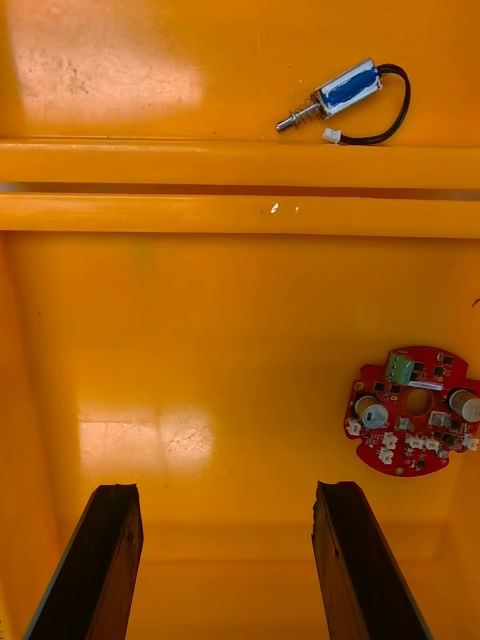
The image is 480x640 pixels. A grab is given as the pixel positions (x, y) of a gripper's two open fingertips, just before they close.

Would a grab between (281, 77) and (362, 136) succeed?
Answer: Yes

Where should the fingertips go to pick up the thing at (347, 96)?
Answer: [[309, 66], [338, 137]]

